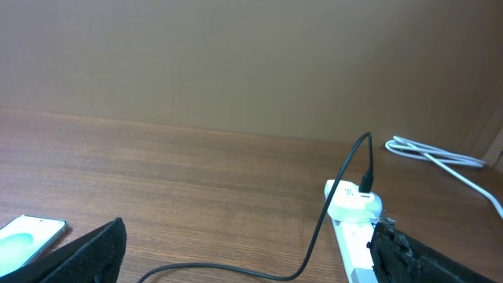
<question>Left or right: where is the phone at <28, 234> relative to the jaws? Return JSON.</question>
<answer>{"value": "left"}</answer>
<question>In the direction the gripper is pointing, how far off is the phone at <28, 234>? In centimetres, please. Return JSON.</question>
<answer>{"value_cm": 15.2}</answer>
